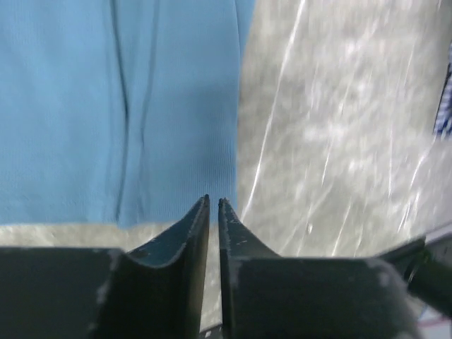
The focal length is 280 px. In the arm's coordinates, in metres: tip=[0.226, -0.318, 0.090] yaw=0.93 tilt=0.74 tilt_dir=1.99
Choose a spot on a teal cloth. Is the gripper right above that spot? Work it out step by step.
Teal cloth: pixel (120, 88)
Spot straight below the gripper: (177, 170)
Error right in the image ≈ -0.039 m
Error up in the image ≈ 0.062 m
Image right, in the arm's axes = (cos(yaw), sin(yaw)) = (cos(0.93), sin(0.93)) = (0.598, 0.802)
Image up, in the arm's axes = (-sin(yaw), cos(yaw)) = (-0.802, 0.598)
Move = error right * image right + error up * image up = -0.039 * (0.598, 0.802) + 0.062 * (-0.802, 0.598) = (-0.073, 0.006) m
New position = tip + move = (0.226, -0.318) + (-0.073, 0.006) = (0.153, -0.312) m
Distance to move = sqrt((-0.073)^2 + 0.006^2) = 0.073 m
Lined up (within 0.02 m)? 0.073 >= 0.02, so no
